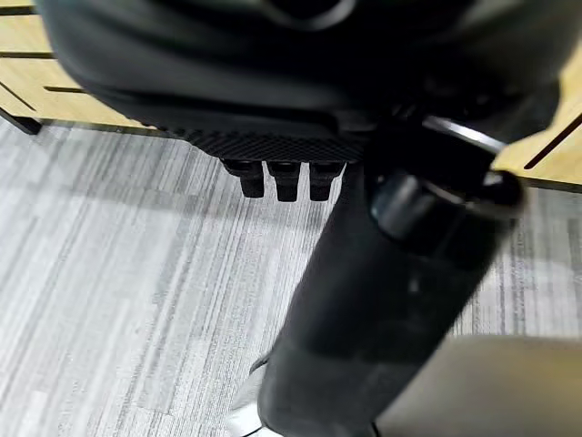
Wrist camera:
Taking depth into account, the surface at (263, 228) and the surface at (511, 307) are 58.0 centimeters apart.
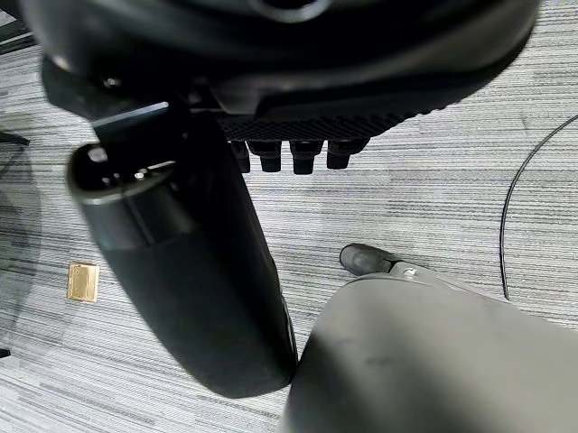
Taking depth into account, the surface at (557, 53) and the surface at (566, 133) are 16.6 centimeters apart.
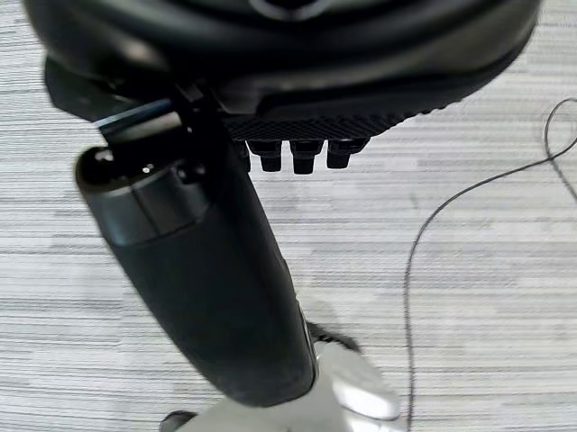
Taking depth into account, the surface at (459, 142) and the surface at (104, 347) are 93.5 centimeters apart.
